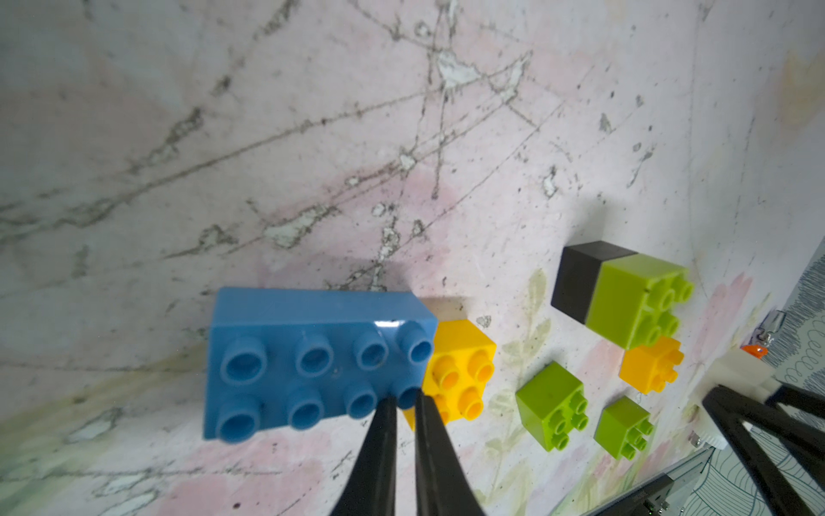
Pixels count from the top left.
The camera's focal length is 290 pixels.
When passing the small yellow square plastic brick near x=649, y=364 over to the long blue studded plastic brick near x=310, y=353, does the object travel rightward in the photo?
no
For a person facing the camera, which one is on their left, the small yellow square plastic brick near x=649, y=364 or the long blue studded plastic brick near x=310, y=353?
the small yellow square plastic brick
